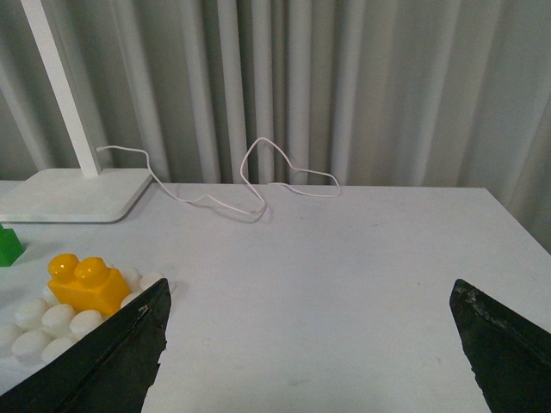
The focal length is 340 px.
1. If the gripper moves 3 inches in the direction it points, is it still short of the yellow block at (x=84, y=284), or not? (Y/N)
Y
2. Could you work out how far sideways the hand must move to line up with the yellow block at (x=84, y=284)? Use inches.
7.1 left
